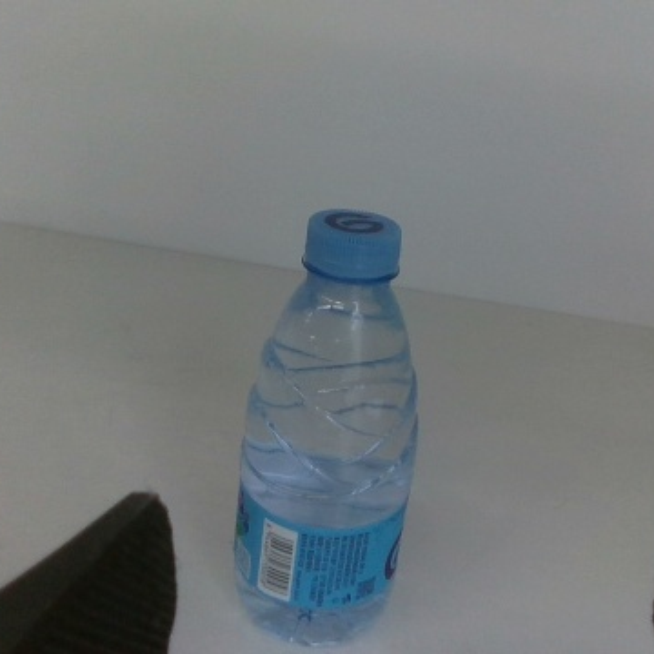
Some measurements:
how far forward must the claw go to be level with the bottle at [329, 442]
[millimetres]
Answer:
approx. 144mm
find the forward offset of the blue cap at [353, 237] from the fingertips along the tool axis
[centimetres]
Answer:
approx. 15.8cm
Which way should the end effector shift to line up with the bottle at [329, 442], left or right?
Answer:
left
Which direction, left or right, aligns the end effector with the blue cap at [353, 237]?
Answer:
left
